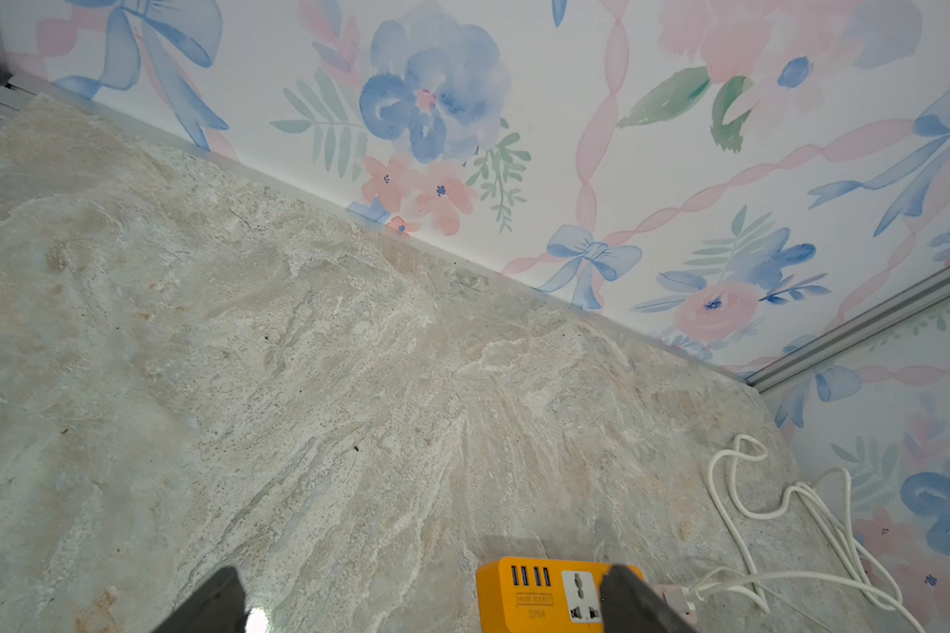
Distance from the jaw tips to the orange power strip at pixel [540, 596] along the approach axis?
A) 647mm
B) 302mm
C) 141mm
C)
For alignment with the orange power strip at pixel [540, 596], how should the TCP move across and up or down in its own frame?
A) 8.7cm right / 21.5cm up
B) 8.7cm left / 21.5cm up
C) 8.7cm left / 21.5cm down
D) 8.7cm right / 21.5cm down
D)
